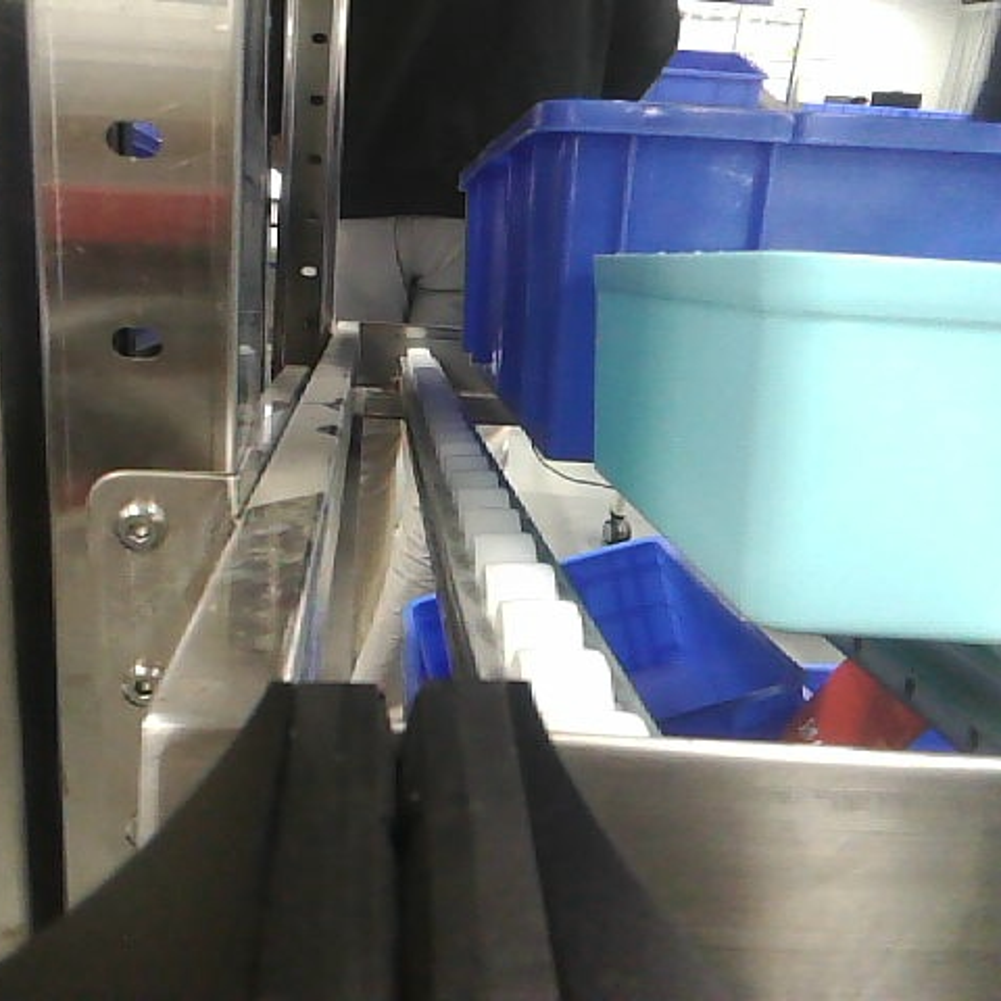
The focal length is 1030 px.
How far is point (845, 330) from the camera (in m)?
0.279
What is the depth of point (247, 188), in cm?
26.2
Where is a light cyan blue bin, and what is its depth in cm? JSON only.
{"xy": [841, 426], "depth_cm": 28.4}
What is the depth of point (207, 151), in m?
0.254
